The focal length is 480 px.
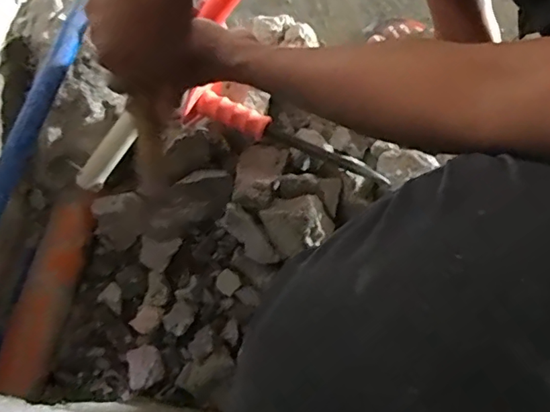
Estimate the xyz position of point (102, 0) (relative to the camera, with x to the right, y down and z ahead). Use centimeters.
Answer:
(-13.2, -15.8, 38.0)

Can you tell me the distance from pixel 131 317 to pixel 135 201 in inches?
5.40

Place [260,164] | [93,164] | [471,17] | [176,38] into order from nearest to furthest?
1. [176,38]
2. [471,17]
3. [93,164]
4. [260,164]

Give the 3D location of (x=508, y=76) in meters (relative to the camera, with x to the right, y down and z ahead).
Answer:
(0.117, -0.065, 0.236)

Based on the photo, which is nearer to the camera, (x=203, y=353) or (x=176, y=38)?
(x=176, y=38)

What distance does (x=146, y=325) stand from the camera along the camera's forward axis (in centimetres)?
56.3

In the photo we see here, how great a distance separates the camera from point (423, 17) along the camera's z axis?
0.713 meters

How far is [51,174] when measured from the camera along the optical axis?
0.572 meters

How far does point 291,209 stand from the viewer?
0.535 metres

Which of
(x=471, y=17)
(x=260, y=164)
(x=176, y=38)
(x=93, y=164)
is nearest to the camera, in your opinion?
(x=176, y=38)

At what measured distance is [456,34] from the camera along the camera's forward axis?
502 millimetres

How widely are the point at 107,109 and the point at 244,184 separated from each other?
0.579ft

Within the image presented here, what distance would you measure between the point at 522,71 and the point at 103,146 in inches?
16.87

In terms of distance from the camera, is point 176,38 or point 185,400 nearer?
point 176,38

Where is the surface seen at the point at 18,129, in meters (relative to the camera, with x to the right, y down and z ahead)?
(-0.217, -0.065, 0.425)

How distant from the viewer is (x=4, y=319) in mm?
549

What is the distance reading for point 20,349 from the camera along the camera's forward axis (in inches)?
21.25

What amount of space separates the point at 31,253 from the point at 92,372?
0.155 meters

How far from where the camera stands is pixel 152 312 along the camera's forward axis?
0.564 meters

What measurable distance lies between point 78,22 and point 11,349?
347 mm

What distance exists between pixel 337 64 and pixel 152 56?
0.513 ft

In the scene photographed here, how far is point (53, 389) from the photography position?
54.9cm
